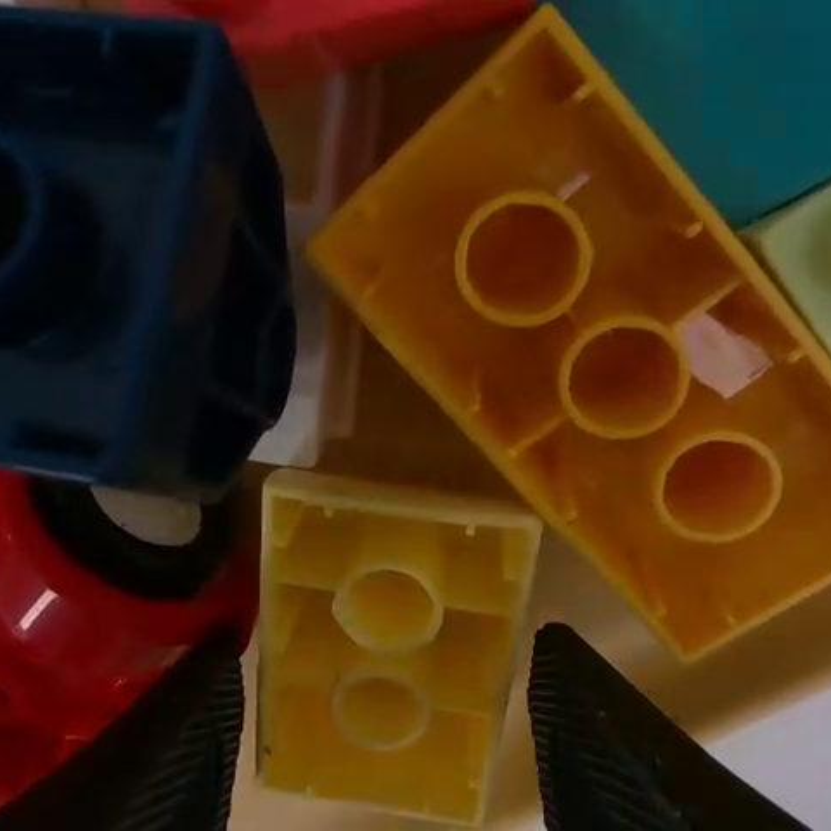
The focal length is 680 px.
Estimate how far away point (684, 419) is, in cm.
7.4
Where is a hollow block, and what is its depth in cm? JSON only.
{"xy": [26, 312], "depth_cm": 4.8}
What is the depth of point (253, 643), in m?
0.10
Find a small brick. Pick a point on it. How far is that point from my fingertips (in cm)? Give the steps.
Where the fingertips would meet: pixel (388, 667), depth ≈ 9.5 cm
Small brick: pixel (388, 665), depth ≈ 8.8 cm
Forward = object depth - fingertip depth = 8.8 - 9.5 = -0.7 cm
Right of the fingertips ≈ 0.0 cm
Down from the fingertips ≈ -0.3 cm
Straight-line distance = √(forward² + right² + down²) = √((-0.7)² + 0.0² + (-0.3)²) = 0.8 cm
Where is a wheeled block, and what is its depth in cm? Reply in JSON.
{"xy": [78, 561], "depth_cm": 8.0}
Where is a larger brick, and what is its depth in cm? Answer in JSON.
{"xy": [613, 355], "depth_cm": 7.5}
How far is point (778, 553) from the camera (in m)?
0.07
